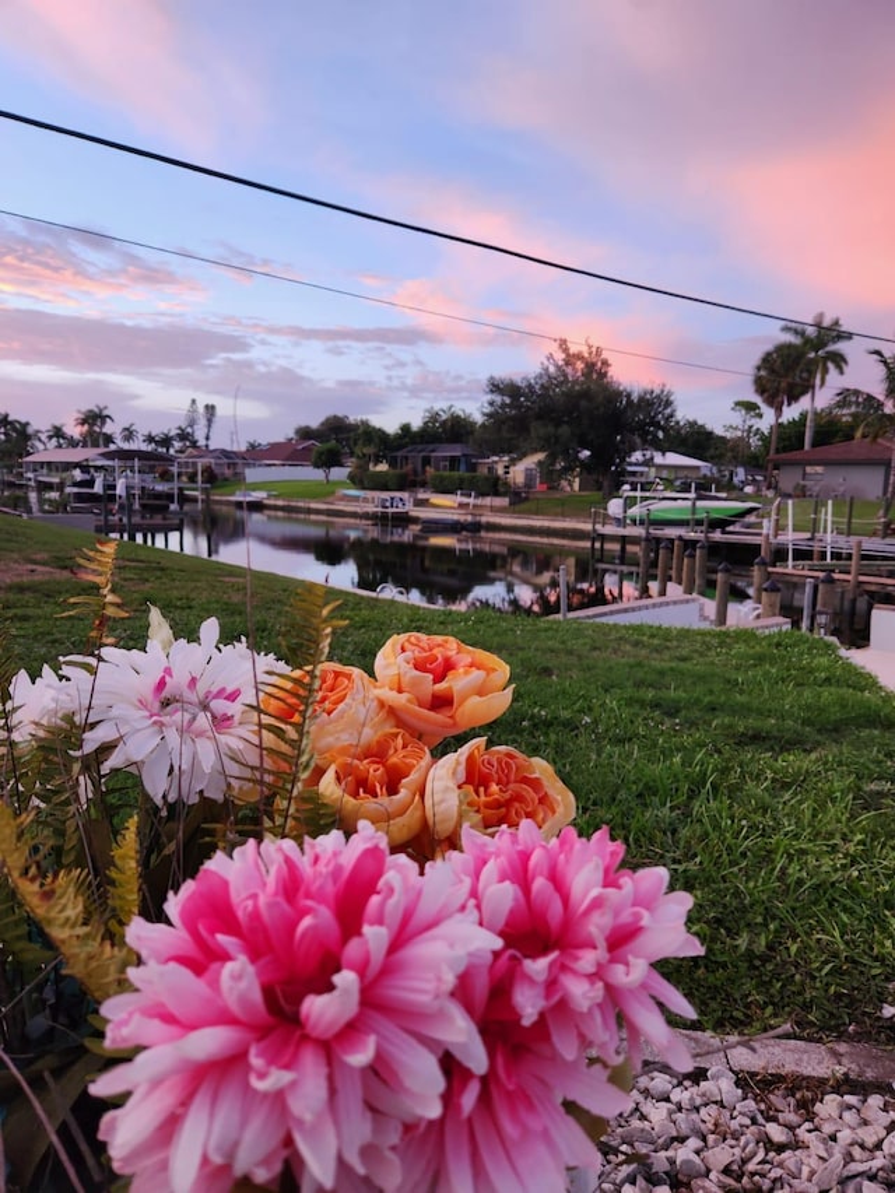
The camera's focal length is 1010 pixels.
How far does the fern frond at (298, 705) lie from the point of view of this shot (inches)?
22.7
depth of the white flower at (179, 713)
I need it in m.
0.586
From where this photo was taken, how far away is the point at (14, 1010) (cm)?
57.1
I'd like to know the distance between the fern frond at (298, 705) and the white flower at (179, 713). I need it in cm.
7.1
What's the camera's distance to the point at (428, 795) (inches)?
23.2
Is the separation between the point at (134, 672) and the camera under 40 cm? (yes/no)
no
